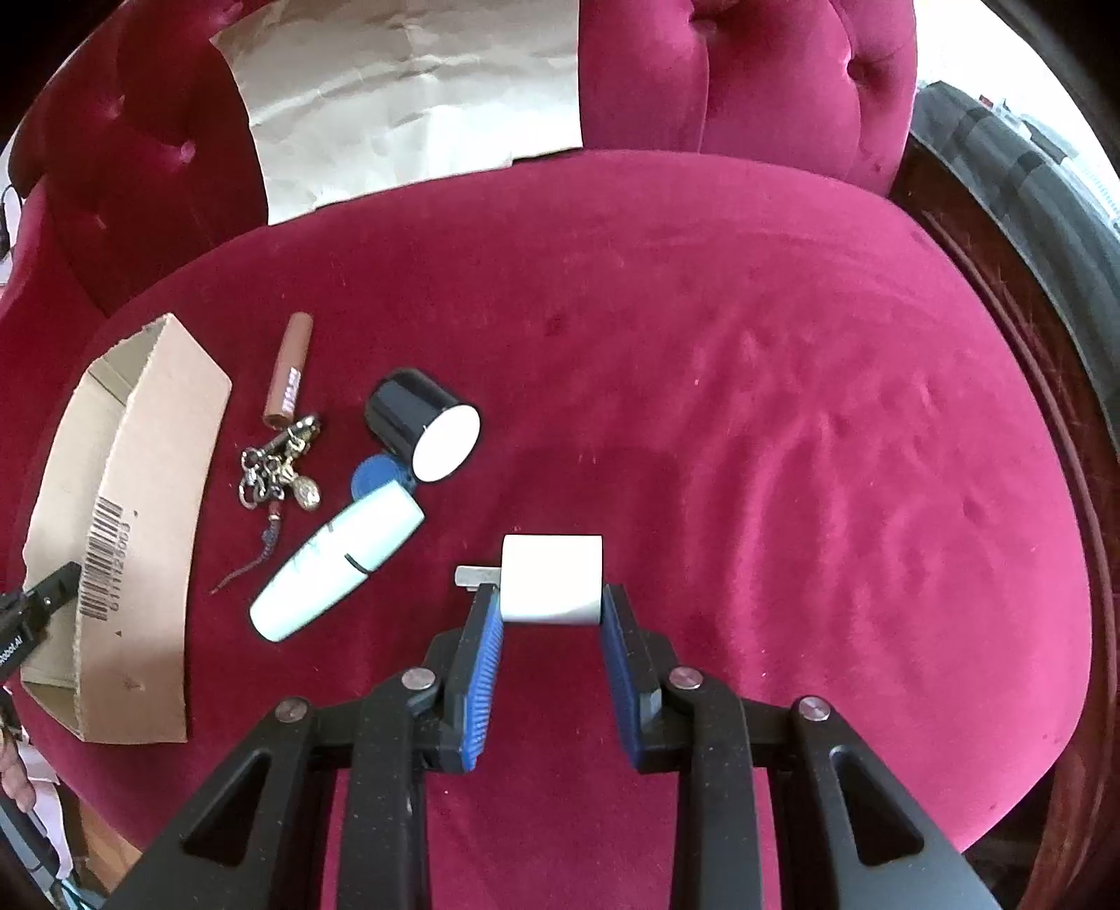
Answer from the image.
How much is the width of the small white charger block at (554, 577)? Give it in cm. 2.9 centimeters
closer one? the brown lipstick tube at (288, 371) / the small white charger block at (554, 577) the small white charger block
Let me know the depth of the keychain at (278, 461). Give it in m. 0.179 meters
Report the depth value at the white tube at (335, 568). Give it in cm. 14.4 centimeters
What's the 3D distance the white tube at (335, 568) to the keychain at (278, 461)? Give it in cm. 7.6 centimeters
